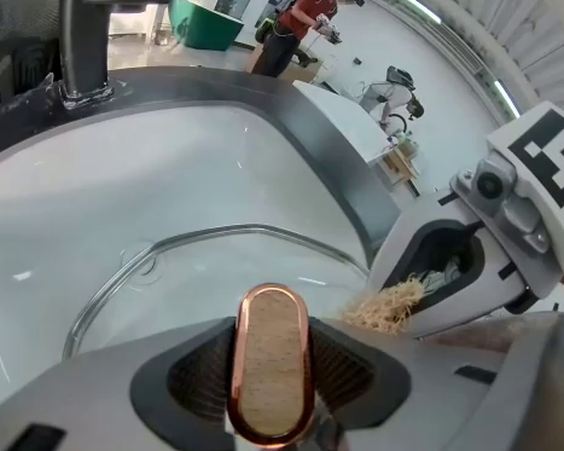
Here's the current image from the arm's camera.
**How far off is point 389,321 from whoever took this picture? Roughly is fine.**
Looks like 9 centimeters.

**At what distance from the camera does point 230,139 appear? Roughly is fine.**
Close to 24 centimeters.

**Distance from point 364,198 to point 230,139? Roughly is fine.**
~22 centimeters

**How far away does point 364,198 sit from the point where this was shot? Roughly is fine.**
I'd say 28 centimeters.

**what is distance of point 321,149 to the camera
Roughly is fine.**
Somewhere near 28 centimeters.

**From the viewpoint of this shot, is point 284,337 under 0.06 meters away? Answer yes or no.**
No

